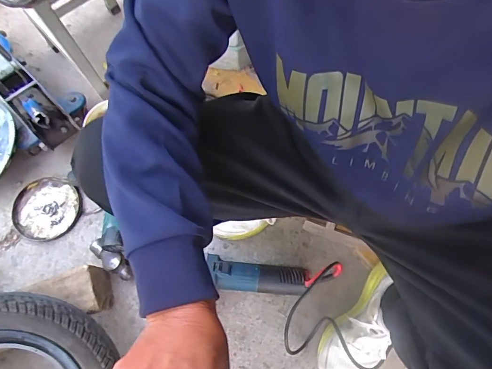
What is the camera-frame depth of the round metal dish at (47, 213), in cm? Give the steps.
Opposite edges: (11, 210), (82, 210)
Actual size across the view: about 15.9 cm
Size in the image = 82 - 11 = 71 px
Focal length: about 360 px
Depth = focal length * actual size / size in the image = 360 * 15.9 / 71 = 80.6 cm
